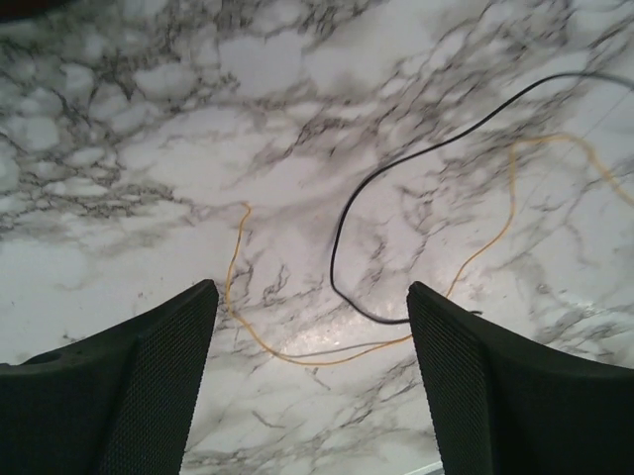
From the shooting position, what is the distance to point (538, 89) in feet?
0.975

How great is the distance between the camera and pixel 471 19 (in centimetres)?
28.0

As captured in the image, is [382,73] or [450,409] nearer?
[450,409]

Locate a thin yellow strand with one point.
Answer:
(475, 255)

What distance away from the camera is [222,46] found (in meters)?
0.261

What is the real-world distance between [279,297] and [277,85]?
15.6cm

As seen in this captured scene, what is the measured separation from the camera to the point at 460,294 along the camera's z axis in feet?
1.054

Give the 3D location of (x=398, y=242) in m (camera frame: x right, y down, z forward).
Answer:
(0.064, 0.003, 0.305)

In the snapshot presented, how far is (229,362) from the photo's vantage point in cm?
30.5

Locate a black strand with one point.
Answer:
(335, 248)

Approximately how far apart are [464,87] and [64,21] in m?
0.276

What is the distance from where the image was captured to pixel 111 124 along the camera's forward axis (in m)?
0.261

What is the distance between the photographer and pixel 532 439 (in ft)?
0.212

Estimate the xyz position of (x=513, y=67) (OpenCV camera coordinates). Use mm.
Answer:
(149, -130, 291)

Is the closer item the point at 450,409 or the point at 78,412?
the point at 78,412

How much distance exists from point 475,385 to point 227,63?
0.831 ft

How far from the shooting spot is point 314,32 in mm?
268

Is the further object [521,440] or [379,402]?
[379,402]

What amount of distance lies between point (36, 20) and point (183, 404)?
26.7 cm
